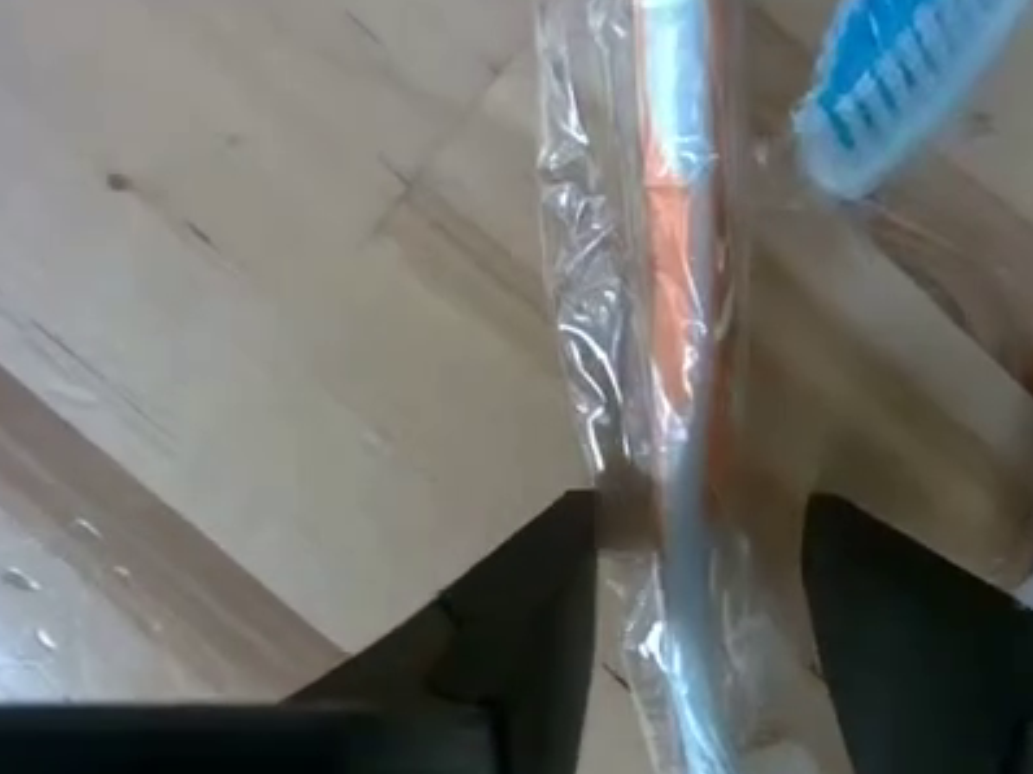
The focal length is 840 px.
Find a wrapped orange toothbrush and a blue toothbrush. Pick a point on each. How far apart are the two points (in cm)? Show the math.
Wrapped orange toothbrush: at (678, 315), depth ≈ 9.3 cm
Blue toothbrush: at (909, 42), depth ≈ 9.2 cm
Difference in the image plane ≈ 3.9 cm
Depth difference = 9.3 - 9.2 = 0.1 cm
Distance = sqrt(difference in the image plane^2 + depth difference^2) = sqrt(3.9^2 + 0.1^2) = 3.9 cm
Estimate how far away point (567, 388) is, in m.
0.104
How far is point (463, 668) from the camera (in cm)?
6.4
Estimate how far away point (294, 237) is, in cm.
10.2
